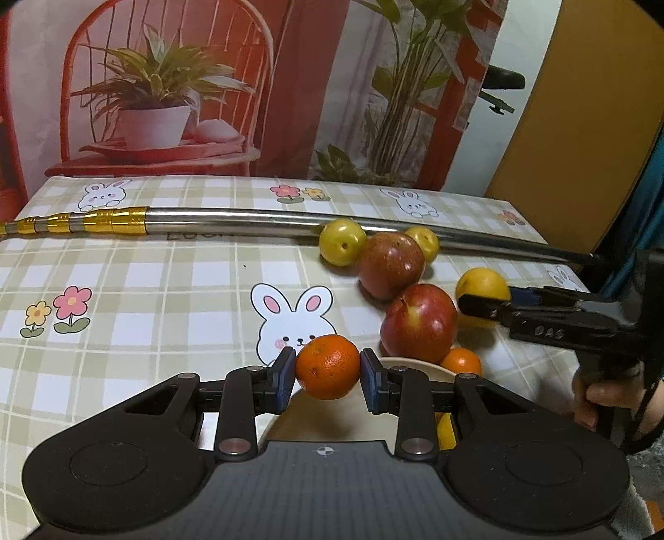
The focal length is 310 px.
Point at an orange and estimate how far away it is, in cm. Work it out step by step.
Position in the image: (328, 362)
Endpoints: (327, 335), (327, 399)
Apparent size = 399 - 335 = 64 px
Physical size ≈ 3.1 cm
Distance = focal length · physical size / apparent size = 310 · 3.1 / 64 = 15.0 cm
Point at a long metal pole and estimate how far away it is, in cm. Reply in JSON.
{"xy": [137, 220], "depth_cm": 27.4}
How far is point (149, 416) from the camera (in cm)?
6.5
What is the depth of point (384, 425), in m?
0.201
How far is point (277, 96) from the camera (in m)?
0.516
